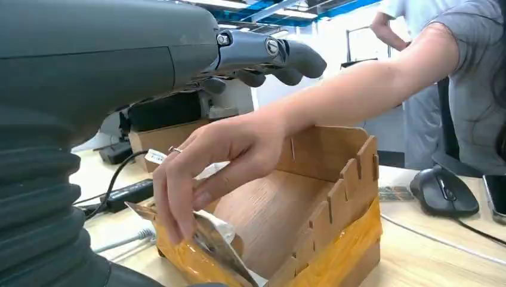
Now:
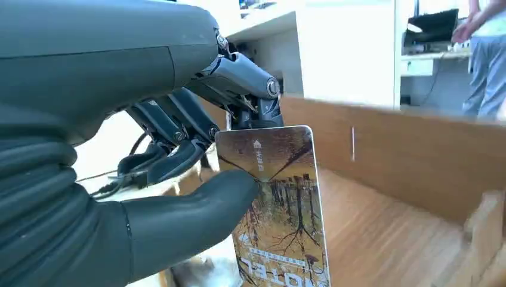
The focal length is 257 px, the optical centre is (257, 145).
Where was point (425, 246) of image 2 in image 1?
hidden
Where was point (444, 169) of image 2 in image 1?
[337, 156]
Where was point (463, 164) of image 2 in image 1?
[344, 151]
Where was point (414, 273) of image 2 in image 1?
hidden
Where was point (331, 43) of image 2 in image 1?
[274, 86]
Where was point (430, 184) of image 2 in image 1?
[332, 167]
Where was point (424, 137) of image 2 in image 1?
[325, 139]
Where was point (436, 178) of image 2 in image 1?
[334, 162]
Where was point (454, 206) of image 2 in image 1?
hidden
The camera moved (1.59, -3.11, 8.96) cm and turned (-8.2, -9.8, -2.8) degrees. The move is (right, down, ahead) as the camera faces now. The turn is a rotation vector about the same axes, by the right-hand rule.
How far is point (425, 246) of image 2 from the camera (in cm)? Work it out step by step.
Same point in image 1: hidden, so can't triangulate
Depth ≈ 13.7 cm
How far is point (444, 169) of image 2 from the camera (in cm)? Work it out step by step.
Same point in image 1: (337, 156)
Lens distortion: small
With the camera's turn undone = (337, 156) rotated by (8.2, 9.8, 2.8) degrees = (389, 124)
Parallax in x = 389 − 444 = -55 px
Pixels from centre = 389 − 257 = 132 px
Depth = (focal length × move right − pixels from centre × move ahead) / parallax = (257 × 1.59 − 132 × 8.96) / (-55) = (408.63 − 1182.72) / (-55) = -774.09 / (-55) = 14.1 cm
